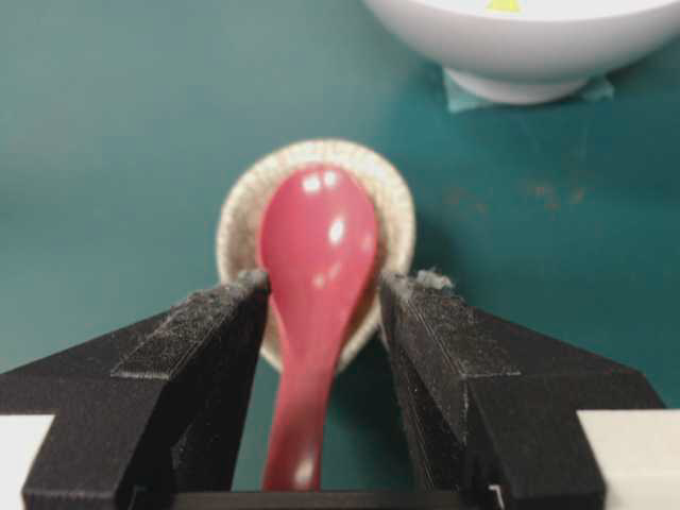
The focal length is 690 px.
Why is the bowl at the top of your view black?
The bowl at the top isn't black; it's white.
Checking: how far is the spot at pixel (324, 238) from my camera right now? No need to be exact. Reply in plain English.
From where the picture was taken, the spot at pixel (324, 238) is about 22 cm away.
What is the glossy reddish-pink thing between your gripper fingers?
It's a spoon.
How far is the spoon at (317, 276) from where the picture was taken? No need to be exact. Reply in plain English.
Looking through the camera, the spoon at (317, 276) is about 22 cm away.
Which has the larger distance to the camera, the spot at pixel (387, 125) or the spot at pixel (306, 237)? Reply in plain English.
Checking the spot at pixel (387, 125) against the spot at pixel (306, 237), the farther from the camera turns out to be the spot at pixel (387, 125).
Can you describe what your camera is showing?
My two black gripper fingers are on either side of a reddish-pink spoon lying over a small speckled cream dish, with a white bowl nearby on a dark green surface.
